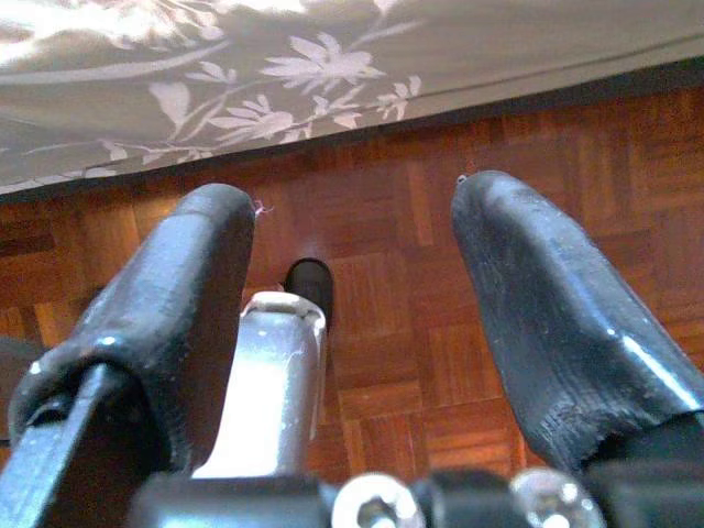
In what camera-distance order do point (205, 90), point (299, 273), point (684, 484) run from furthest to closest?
point (299, 273), point (205, 90), point (684, 484)

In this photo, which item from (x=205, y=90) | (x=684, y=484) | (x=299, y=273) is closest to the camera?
(x=684, y=484)

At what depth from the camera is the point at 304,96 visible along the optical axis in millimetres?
392

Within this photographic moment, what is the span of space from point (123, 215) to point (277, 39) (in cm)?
45.6

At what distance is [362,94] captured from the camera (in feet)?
1.33

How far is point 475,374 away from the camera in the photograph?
0.69 m

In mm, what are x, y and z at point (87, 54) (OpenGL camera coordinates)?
(-183, 141, -296)

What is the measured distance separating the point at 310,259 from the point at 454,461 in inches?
16.14

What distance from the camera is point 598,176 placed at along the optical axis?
2.144 ft

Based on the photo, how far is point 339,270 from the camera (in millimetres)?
657

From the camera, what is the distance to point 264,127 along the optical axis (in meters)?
0.43

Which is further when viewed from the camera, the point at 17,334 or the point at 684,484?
the point at 17,334

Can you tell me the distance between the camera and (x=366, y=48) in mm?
339

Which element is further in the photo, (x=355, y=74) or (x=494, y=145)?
(x=494, y=145)

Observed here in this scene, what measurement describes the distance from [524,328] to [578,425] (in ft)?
0.05

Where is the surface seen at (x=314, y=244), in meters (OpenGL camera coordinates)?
(-0.059, 0.022, -0.653)

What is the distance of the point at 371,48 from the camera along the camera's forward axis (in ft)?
1.11

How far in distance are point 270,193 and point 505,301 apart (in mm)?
588

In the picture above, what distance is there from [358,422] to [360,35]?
569 mm

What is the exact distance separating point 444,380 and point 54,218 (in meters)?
0.65

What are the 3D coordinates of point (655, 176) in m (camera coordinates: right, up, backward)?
(0.460, 0.127, -0.659)

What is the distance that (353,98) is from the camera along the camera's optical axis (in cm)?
40.9

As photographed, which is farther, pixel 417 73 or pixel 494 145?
pixel 494 145
